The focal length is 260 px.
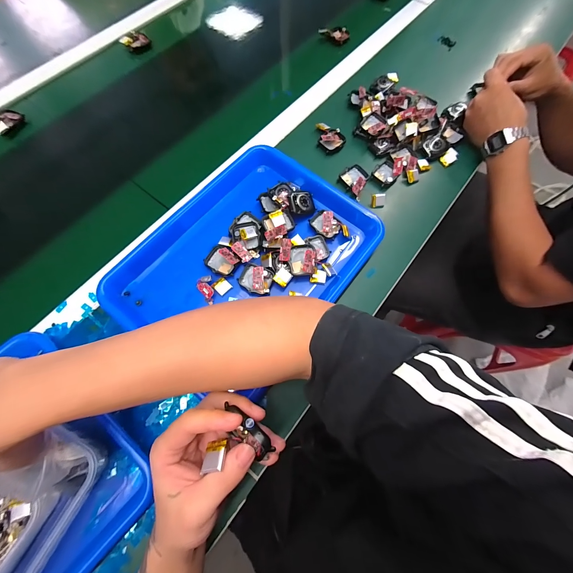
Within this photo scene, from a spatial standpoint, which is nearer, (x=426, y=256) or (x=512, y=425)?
(x=512, y=425)

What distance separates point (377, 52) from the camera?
53.1cm

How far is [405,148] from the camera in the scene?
17.36 inches

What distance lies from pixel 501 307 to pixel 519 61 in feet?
1.457

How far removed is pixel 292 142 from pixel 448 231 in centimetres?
39.2

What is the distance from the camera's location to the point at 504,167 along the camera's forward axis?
403 millimetres

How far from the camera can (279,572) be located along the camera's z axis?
1.083 ft

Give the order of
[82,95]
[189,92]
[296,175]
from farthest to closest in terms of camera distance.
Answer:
[189,92] → [82,95] → [296,175]

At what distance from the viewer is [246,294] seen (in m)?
0.352

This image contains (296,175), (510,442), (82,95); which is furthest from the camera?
(82,95)

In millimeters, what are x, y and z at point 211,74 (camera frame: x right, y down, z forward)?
(-295, -835, 1016)

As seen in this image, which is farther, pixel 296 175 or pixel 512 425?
pixel 296 175

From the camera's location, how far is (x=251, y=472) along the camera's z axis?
0.294 metres

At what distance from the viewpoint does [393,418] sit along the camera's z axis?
0.149m

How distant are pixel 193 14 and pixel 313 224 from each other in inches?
43.49

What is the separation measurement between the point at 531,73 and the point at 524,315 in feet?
1.416

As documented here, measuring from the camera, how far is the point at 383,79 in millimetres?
490

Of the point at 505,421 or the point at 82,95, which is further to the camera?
the point at 82,95

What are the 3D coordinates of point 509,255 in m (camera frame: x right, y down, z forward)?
(0.348, -0.048, 0.403)

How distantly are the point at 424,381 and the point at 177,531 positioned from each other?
204 millimetres

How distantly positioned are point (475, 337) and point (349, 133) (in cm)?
53.3

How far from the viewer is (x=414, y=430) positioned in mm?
144

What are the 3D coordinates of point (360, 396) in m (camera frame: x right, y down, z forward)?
(0.047, 0.070, 0.165)
